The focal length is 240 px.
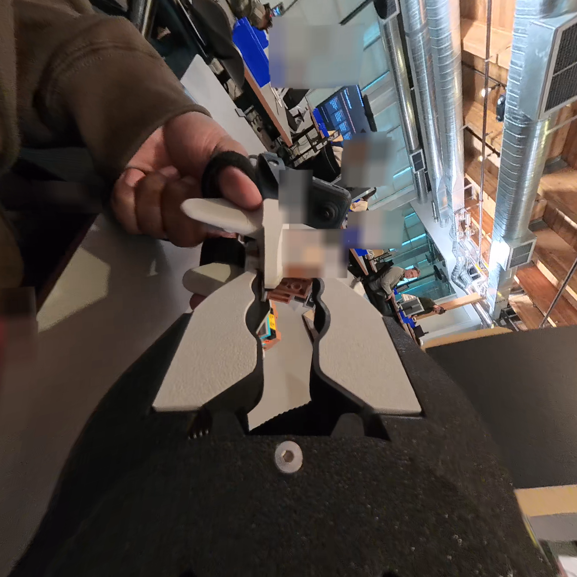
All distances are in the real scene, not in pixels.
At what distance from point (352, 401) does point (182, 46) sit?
0.765 metres

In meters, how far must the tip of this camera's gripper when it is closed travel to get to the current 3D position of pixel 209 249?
0.081

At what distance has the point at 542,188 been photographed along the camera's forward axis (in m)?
3.240

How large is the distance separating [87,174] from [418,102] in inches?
255.71

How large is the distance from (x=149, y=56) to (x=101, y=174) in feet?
0.284

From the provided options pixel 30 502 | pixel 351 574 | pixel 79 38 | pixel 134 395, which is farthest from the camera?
pixel 79 38

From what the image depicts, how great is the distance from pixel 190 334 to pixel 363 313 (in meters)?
0.065

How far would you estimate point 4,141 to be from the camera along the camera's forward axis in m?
0.122

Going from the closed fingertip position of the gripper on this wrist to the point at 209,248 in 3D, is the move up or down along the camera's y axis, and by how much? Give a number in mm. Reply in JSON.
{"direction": "up", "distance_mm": 23}

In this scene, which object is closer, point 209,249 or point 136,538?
point 136,538

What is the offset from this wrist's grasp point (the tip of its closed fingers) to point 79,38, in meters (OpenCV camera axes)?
(-0.125, -0.142, 0.002)

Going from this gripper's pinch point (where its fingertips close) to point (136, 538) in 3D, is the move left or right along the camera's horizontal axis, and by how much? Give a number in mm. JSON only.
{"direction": "left", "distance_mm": 24}

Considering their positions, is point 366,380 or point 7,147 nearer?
point 366,380

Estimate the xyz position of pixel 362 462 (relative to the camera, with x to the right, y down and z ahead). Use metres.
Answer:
(0.015, 0.036, 0.049)

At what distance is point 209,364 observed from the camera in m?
0.073

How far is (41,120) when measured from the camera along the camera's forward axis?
0.532ft

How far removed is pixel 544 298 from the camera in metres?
4.328

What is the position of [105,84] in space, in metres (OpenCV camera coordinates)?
(-0.118, -0.131, 0.155)

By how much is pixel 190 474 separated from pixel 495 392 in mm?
706

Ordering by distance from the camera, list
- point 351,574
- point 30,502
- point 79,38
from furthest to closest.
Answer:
1. point 79,38
2. point 30,502
3. point 351,574

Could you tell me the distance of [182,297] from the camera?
22.6 cm

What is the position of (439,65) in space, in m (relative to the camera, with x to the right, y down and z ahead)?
(2.354, -3.478, 3.773)

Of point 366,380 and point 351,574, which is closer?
point 351,574

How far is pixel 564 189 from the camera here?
3.082 m

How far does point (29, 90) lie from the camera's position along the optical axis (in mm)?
148

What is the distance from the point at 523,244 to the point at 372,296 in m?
2.224

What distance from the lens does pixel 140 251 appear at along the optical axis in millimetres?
206
